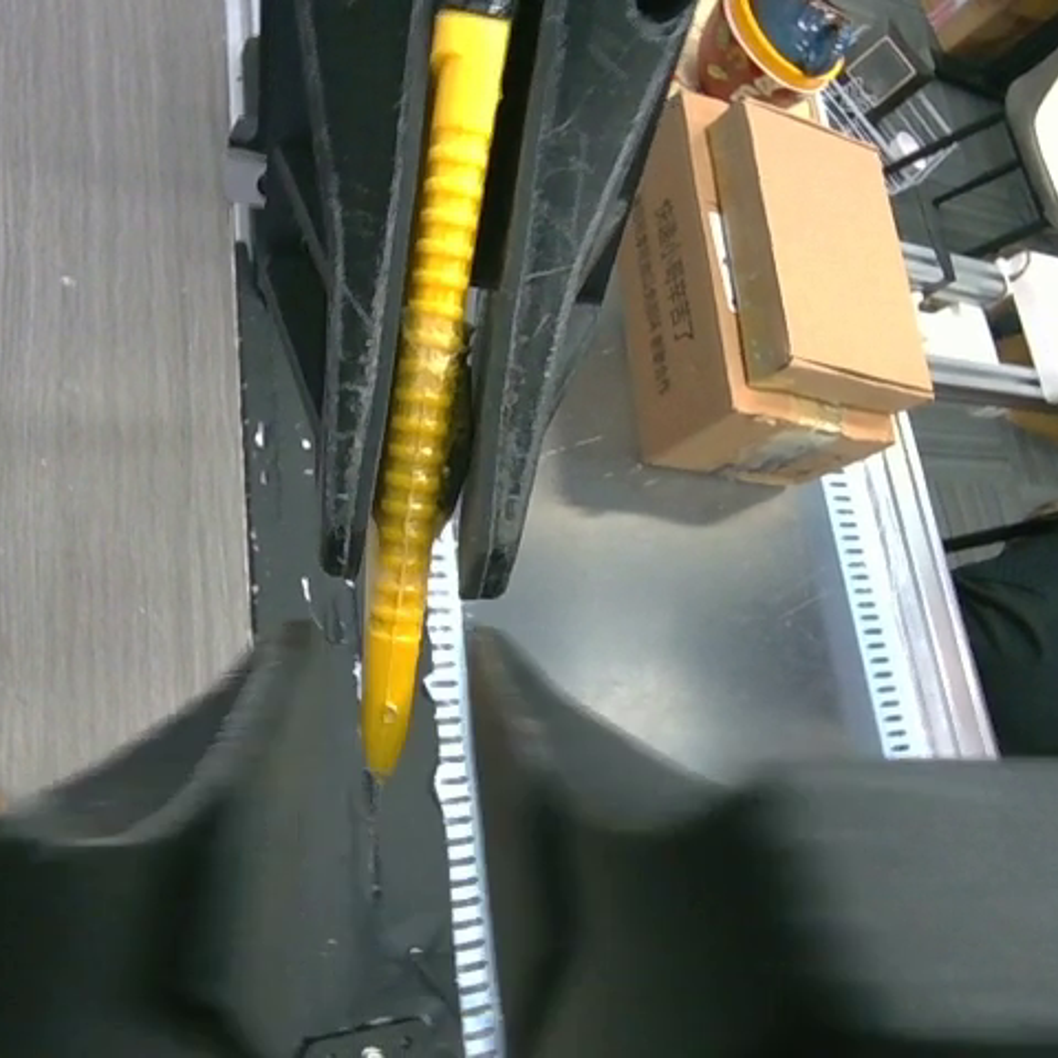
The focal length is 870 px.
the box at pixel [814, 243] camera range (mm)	560
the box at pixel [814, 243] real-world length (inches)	8.2
